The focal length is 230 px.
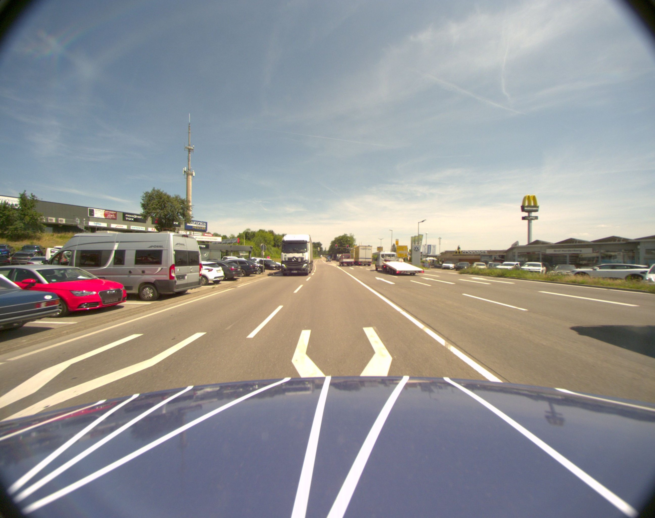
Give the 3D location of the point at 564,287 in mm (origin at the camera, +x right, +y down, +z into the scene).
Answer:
(11826, 1319, 11549)

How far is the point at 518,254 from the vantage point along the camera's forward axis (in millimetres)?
30067

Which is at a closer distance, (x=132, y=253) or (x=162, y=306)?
(x=162, y=306)

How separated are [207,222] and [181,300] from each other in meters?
78.7

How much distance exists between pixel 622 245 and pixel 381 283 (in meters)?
29.1

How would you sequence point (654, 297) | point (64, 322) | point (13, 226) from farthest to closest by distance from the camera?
point (13, 226)
point (654, 297)
point (64, 322)

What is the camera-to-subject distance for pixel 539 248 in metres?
28.5

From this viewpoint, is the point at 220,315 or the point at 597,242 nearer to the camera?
the point at 220,315

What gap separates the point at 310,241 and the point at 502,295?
1721cm

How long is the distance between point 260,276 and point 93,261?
12.2m

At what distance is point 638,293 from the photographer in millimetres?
9363

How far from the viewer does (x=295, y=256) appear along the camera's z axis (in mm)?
20571

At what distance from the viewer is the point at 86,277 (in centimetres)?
767

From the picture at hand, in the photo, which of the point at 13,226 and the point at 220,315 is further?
the point at 13,226

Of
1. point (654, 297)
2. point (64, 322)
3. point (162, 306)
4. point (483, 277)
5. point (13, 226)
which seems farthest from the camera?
point (13, 226)

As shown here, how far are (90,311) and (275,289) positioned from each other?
7.18 meters

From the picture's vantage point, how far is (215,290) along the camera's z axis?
12094mm

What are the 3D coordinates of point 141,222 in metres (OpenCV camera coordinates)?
(-51.56, -10.61, 63.40)

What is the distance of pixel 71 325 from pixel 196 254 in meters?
4.81

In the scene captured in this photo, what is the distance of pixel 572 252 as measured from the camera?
26184mm

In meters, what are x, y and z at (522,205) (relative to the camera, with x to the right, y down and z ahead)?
(35.25, -10.22, 41.87)

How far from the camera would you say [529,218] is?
41.5 m

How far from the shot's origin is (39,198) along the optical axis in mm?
42881
